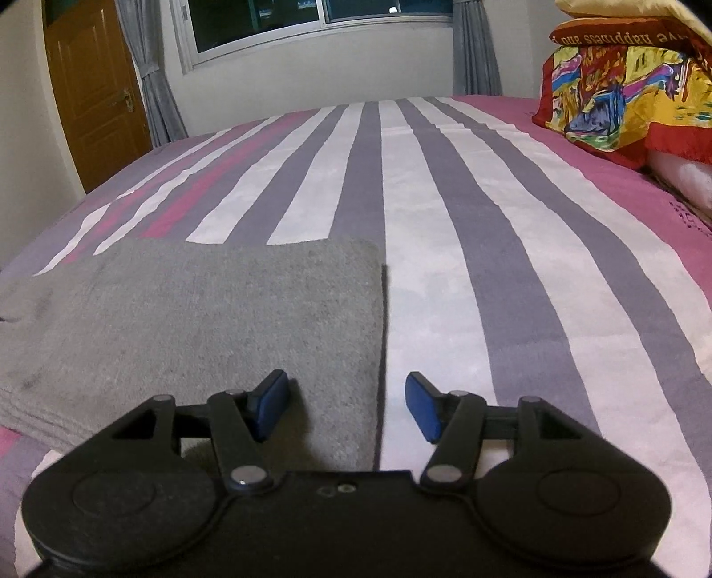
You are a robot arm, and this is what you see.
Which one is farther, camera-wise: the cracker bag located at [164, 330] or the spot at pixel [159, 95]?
not visible

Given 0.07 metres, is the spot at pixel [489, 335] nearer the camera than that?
no

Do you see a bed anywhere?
yes

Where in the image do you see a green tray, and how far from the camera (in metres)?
not in view

